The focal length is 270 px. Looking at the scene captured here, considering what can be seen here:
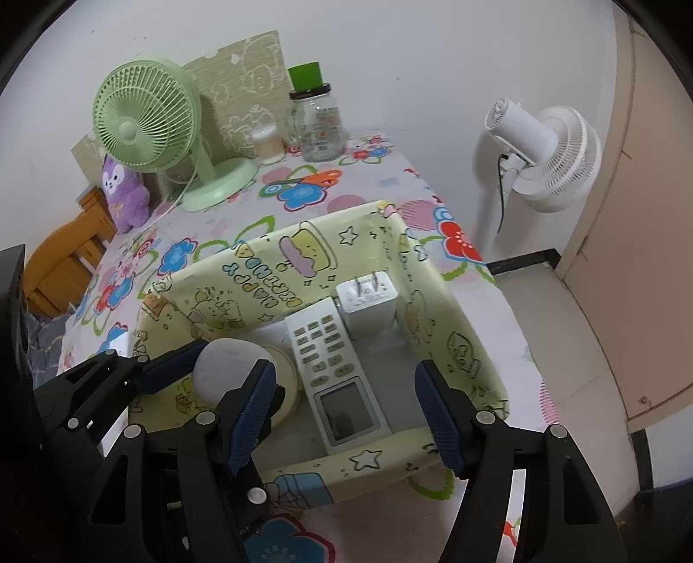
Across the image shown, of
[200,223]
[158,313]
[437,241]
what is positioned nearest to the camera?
[158,313]

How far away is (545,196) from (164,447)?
2.133 feet

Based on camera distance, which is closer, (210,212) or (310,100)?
(310,100)

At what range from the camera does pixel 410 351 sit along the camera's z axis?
20.1cm

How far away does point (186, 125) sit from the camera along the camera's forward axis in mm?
280

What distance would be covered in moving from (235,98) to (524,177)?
2.156 ft

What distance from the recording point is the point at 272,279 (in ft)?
0.635

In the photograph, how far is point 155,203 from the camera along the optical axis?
0.523 meters

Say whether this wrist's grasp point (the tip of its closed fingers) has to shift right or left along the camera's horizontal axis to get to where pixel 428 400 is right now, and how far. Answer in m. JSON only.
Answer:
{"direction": "right", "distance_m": 0.030}

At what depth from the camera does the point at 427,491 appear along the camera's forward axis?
0.471ft

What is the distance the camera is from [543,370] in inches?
31.23

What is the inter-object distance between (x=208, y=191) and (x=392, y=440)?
0.495 m

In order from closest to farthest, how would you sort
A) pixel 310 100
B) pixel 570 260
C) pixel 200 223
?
pixel 310 100 → pixel 200 223 → pixel 570 260

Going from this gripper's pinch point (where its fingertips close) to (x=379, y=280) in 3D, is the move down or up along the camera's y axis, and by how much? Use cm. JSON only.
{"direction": "up", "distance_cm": 4.8}

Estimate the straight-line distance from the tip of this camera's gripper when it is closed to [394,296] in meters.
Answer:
0.075

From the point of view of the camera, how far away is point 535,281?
101.9cm

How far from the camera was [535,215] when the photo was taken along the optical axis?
0.818 meters

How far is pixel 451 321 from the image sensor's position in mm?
119

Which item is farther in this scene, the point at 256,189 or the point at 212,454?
the point at 256,189

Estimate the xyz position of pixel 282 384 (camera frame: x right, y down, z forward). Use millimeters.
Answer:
(-47, 67, 192)

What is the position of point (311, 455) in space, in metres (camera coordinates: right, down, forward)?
(-0.024, 0.116, 0.169)

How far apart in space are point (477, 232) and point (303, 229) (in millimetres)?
837

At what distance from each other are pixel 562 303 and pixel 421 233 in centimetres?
112.3

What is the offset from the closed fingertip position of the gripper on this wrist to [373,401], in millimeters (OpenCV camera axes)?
(18, 31, 33)

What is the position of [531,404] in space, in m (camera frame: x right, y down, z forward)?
(0.149, 0.086, 0.161)

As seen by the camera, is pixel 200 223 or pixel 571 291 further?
pixel 571 291

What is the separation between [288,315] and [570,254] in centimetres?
127.0
